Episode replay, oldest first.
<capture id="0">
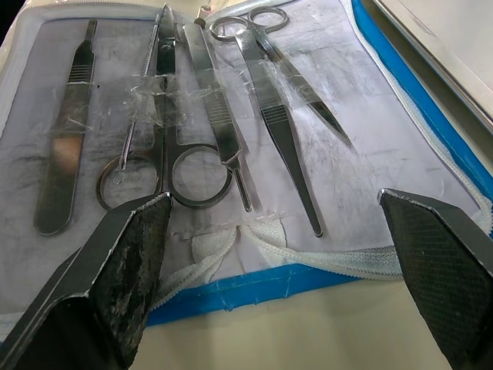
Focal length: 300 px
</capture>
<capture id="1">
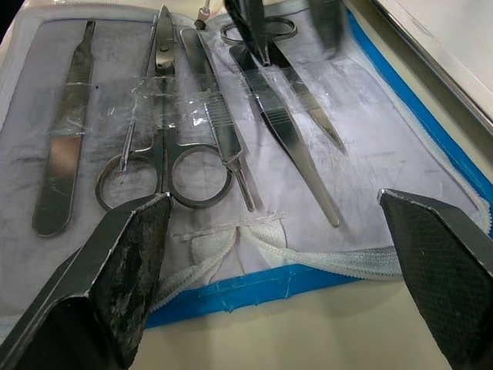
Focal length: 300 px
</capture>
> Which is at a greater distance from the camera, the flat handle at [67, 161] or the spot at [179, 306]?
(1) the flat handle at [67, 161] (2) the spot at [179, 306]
(1) the flat handle at [67, 161]
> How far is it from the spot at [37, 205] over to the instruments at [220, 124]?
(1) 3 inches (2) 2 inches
(1) 3 inches
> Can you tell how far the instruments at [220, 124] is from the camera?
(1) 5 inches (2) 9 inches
(1) 5 inches
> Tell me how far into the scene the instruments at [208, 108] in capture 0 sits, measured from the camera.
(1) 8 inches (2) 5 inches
(2) 5 inches
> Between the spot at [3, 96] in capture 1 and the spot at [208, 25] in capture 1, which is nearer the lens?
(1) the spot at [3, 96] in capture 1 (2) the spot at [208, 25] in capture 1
(1) the spot at [3, 96] in capture 1
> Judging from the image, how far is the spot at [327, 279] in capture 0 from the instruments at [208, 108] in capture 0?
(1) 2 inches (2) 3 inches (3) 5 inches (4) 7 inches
(2) 3 inches
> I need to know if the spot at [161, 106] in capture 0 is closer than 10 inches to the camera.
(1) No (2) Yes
(2) Yes
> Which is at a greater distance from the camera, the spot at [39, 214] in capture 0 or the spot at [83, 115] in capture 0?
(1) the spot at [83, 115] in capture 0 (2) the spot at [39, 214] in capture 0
(1) the spot at [83, 115] in capture 0
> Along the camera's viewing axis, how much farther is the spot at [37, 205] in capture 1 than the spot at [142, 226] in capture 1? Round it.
1 inch.
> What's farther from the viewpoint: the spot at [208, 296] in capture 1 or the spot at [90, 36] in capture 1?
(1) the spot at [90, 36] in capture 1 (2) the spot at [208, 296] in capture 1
(1) the spot at [90, 36] in capture 1
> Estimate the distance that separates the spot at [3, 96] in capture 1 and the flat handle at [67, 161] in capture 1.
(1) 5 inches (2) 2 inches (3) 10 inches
(2) 2 inches
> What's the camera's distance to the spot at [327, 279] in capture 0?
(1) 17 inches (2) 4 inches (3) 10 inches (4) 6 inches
(2) 4 inches
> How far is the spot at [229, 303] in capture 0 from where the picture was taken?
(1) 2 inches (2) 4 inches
(2) 4 inches
